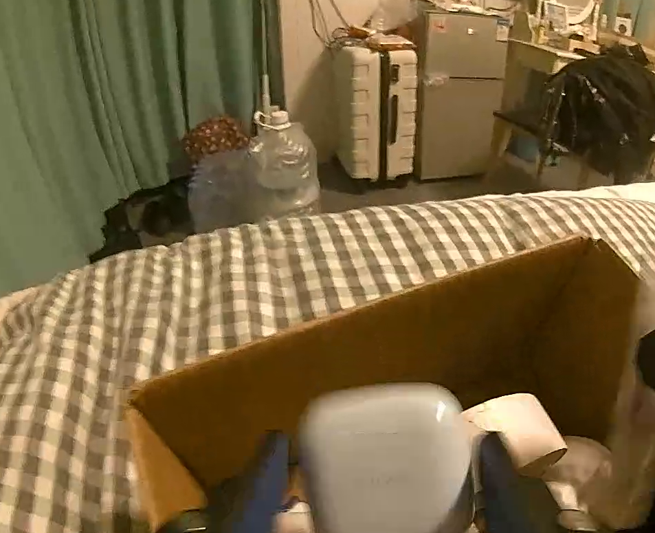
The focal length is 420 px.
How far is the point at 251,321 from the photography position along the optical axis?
0.268 m

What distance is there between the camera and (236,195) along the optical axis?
1577 mm

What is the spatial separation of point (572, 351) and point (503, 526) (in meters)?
0.163

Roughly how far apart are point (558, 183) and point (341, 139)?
0.997 meters

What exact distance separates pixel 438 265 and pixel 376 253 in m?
0.048

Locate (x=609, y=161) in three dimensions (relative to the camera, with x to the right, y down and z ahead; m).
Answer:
(0.842, -0.357, 1.066)

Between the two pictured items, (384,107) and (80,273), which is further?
(384,107)

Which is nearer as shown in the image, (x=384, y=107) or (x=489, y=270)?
(x=489, y=270)

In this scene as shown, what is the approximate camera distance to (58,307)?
10.49 inches

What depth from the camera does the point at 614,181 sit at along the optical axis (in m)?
1.107

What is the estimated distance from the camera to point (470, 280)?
161 mm

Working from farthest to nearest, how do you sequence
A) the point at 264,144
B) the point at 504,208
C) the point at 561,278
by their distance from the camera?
the point at 264,144 → the point at 504,208 → the point at 561,278

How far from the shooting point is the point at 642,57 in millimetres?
992

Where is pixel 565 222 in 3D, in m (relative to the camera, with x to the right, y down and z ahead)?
(0.216, -0.047, 0.344)

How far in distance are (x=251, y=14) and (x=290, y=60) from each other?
0.308 metres

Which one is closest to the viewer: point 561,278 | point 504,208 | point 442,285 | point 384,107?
point 442,285

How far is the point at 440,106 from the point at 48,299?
1.699 metres

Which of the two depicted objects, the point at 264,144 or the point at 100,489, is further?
the point at 264,144

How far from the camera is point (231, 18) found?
1703 mm

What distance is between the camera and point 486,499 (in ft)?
0.290

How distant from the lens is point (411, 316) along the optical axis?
0.160 meters

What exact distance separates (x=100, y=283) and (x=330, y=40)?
182.8 cm

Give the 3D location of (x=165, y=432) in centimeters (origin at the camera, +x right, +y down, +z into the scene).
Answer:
(-5.9, 5.6, 13.4)
